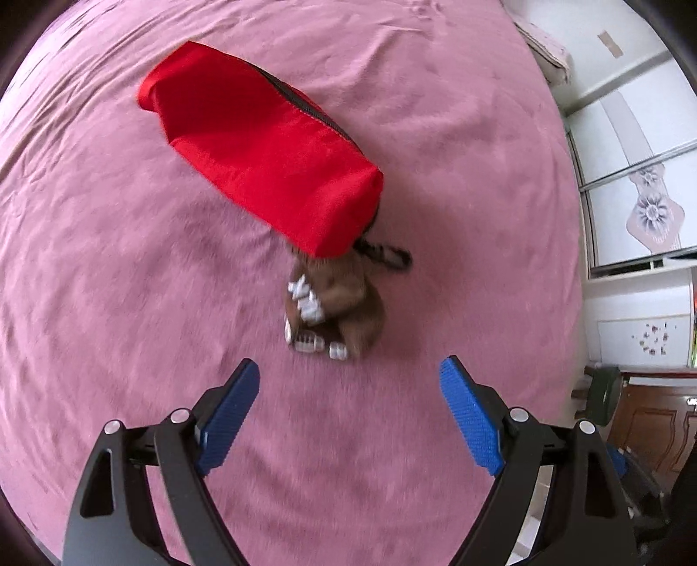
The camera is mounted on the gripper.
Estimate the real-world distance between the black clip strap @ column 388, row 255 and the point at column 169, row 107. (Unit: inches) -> 6.3 inches
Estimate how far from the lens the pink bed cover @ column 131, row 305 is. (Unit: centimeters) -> 12.3 centimeters
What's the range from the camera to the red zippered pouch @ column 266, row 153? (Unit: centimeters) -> 11.8 centimeters
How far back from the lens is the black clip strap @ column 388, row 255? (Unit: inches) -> 6.2 inches
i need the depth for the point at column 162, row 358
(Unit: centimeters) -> 12.6 centimeters
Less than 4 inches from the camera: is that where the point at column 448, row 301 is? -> no
